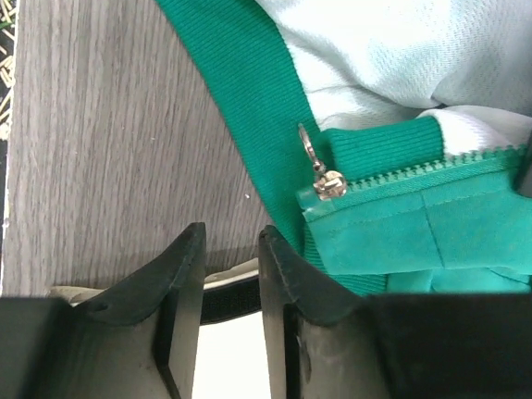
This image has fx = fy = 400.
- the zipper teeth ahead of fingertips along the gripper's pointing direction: 1.6cm.
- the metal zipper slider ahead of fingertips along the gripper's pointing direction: 1.7cm.
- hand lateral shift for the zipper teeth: 8.4cm to the right.
